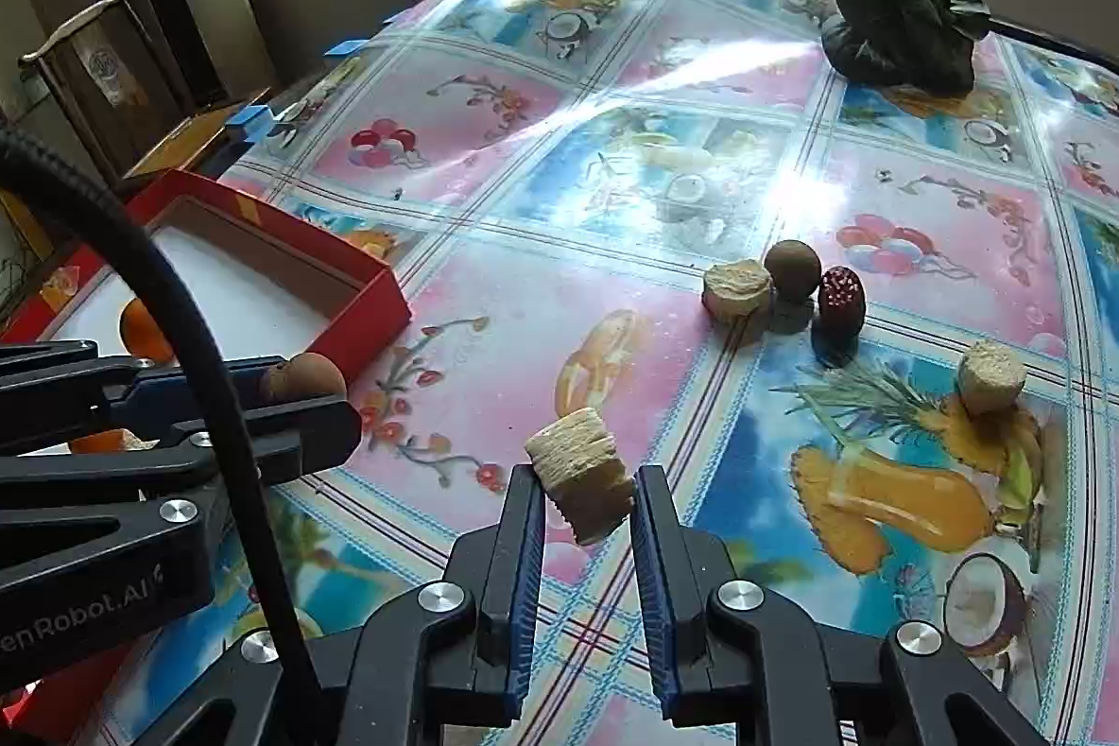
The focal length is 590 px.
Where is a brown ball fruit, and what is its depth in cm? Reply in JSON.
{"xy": [795, 266], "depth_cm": 20.8}
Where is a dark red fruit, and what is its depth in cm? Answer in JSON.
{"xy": [842, 295], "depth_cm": 19.6}
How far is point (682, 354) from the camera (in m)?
0.212
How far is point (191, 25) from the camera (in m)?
1.308
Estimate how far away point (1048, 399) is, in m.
0.168
